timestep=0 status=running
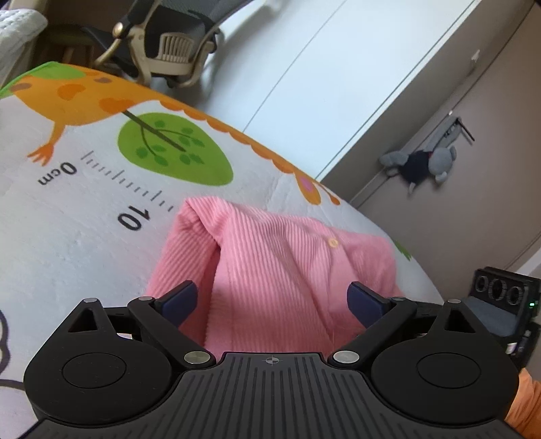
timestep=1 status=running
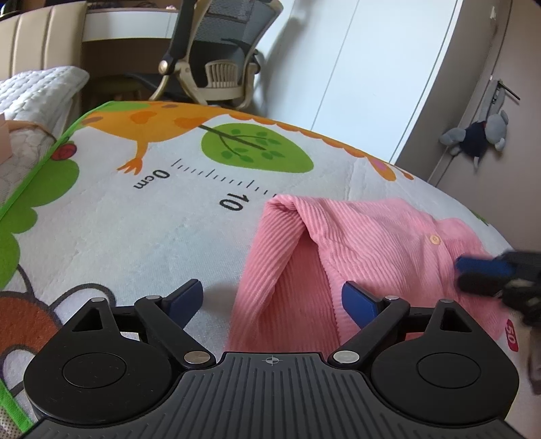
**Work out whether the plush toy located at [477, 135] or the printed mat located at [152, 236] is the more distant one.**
The plush toy

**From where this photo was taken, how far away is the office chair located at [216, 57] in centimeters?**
~85.6 centimeters

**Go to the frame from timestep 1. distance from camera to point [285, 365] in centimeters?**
~5.8 centimeters

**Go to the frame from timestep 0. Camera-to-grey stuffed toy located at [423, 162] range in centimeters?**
~95.0 centimeters

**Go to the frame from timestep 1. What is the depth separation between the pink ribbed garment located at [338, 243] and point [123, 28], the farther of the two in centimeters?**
~62.5 centimeters

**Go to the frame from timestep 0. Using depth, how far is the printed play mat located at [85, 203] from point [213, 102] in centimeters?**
~109.0 centimeters

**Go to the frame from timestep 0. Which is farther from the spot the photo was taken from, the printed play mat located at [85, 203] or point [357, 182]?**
Point [357, 182]

